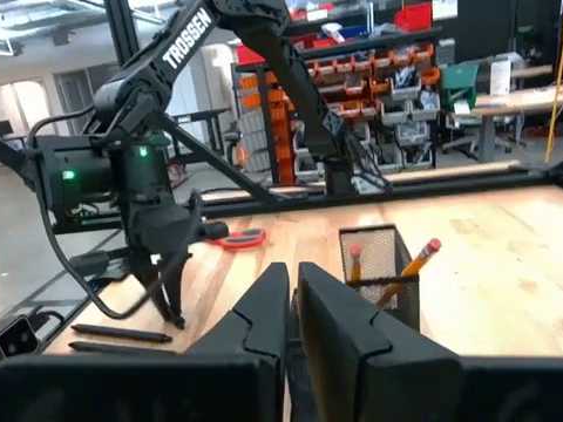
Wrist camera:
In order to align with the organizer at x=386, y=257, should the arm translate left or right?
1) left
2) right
2
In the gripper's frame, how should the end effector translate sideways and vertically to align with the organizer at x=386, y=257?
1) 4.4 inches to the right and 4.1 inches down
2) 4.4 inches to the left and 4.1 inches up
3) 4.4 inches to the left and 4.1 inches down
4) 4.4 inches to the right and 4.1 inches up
1
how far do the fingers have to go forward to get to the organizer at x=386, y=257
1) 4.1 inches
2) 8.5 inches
2
